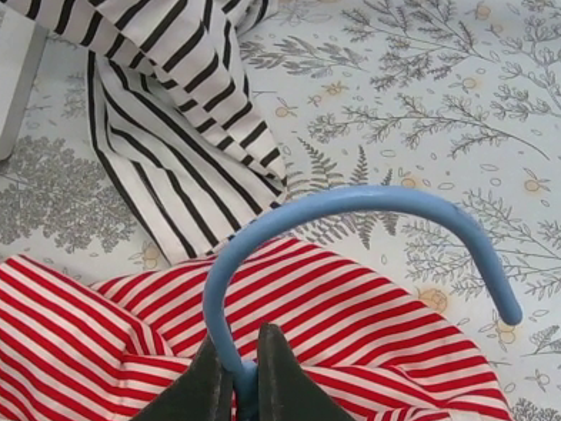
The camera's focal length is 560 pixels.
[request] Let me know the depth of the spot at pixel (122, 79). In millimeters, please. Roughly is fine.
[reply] Looking through the camera, the spot at pixel (122, 79) is about 405 millimetres away.
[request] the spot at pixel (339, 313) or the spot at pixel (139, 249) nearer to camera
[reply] In the comparison between the spot at pixel (339, 313) and the spot at pixel (139, 249), the closer to the camera is the spot at pixel (339, 313).
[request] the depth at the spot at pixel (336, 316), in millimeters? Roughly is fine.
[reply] Measured from the camera, the spot at pixel (336, 316) is 311 millimetres away.
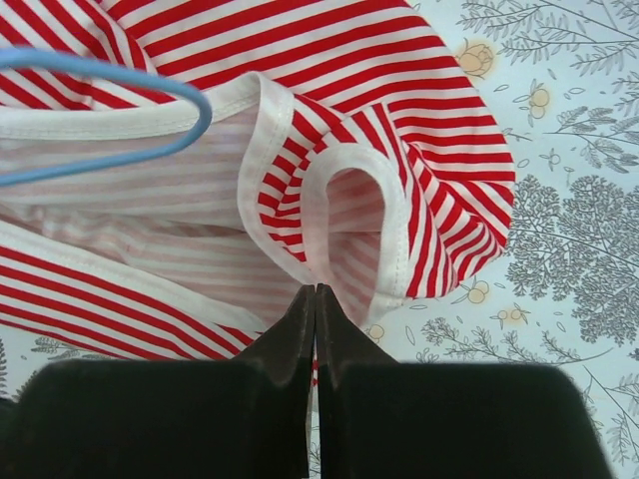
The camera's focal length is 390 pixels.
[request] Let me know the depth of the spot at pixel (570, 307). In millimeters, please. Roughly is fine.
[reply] Looking through the camera, the spot at pixel (570, 307) is about 249 millimetres away.
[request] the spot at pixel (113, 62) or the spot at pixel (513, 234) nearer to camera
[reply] In the comparison between the spot at pixel (113, 62) and the spot at pixel (513, 234), the closer to the camera is the spot at pixel (113, 62).
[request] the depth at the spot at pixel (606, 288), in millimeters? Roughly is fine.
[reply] Measured from the camera, the spot at pixel (606, 288) is 249 millimetres away.
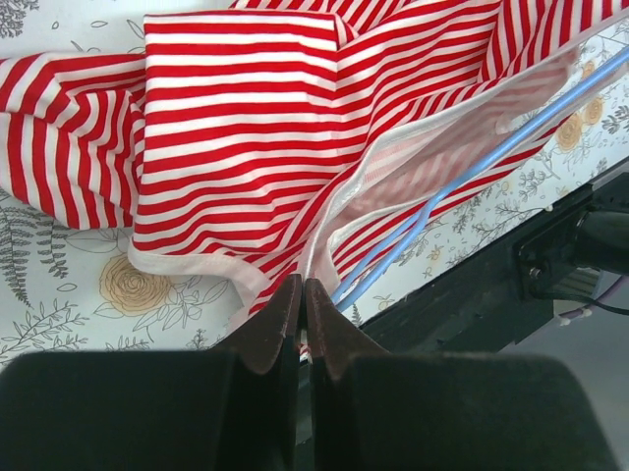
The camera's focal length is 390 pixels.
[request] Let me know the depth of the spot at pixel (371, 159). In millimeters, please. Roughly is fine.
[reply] Looking through the camera, the spot at pixel (371, 159) is about 209 millimetres away.
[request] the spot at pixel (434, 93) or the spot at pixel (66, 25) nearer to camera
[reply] In the comparison between the spot at pixel (434, 93) and the spot at pixel (66, 25), the closer to the camera is the spot at pixel (66, 25).
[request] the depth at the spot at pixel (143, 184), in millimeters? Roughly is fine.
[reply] Measured from the camera, the spot at pixel (143, 184) is 172 millimetres away.
